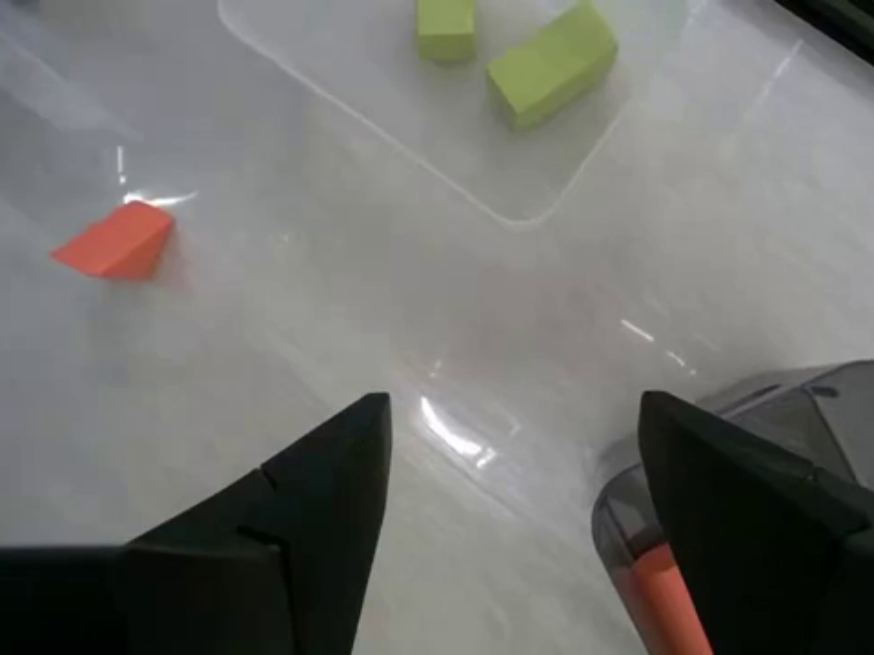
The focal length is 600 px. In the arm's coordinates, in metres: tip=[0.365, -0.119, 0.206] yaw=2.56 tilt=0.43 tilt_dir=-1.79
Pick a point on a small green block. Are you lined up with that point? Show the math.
Small green block: pixel (447, 42)
Spot straight below the gripper: (556, 377)
Gap right in the picture: about -0.054 m
Gap up in the picture: about 0.171 m
Picture right, in the arm's axes = (cos(yaw), sin(yaw)) = (cos(2.56), sin(2.56)) = (-0.836, 0.549)
Picture up, in the arm's axes = (-sin(yaw), cos(yaw)) = (-0.549, -0.836)
Move = gap right * picture right + gap up * picture up = -0.054 * (-0.836, 0.549) + 0.171 * (-0.549, -0.836) = (-0.049, -0.173) m
Target = tip + move = (0.365, -0.119) + (-0.049, -0.173) = (0.316, -0.292) m
Distance to move = sqrt((-0.049)^2 + (-0.173)^2) = 0.180 m
Lined up (within 0.02 m)? 0.180 >= 0.02, so no
